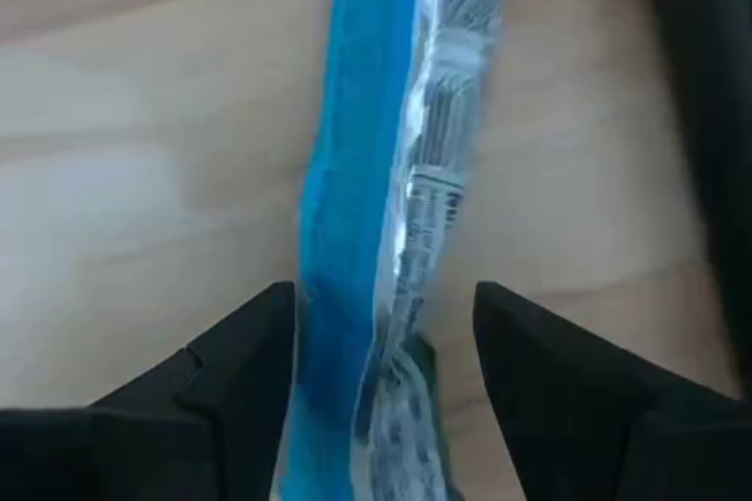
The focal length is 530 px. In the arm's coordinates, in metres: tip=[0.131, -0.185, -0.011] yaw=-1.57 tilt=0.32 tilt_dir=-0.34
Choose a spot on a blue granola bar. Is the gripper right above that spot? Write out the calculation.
Blue granola bar: at (383, 193)
Spot straight below the gripper: (387, 301)
Gap right in the image: about -0.003 m
Gap up in the image: about 0.022 m
Image right, in the arm's axes = (cos(yaw), sin(yaw)) = (cos(-1.57), sin(-1.57)) = (0.001, -1.000)
Image up, in the arm's axes = (-sin(yaw), cos(yaw)) = (1.000, 0.001)
Move = gap right * image right + gap up * image up = -0.003 * (0.001, -1.000) + 0.022 * (1.000, 0.001) = (0.022, 0.003) m
New position = tip + move = (0.131, -0.185) + (0.022, 0.003) = (0.153, -0.182) m
Length of the move = sqrt(0.022^2 + 0.003^2) = 0.022 m
Lined up (within 0.02 m)? 0.022 >= 0.02, so no
